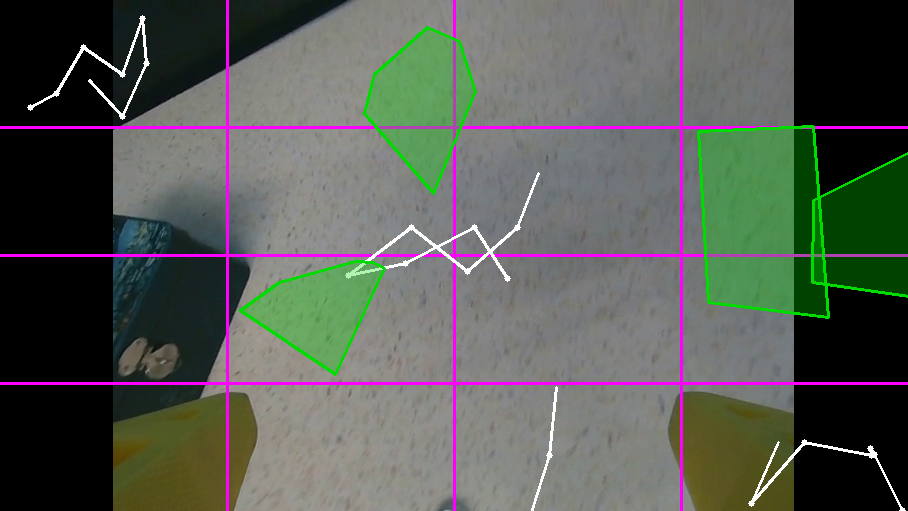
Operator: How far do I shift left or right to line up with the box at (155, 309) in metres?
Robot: left by 0.194
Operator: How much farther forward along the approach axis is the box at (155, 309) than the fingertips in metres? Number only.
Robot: 0.154
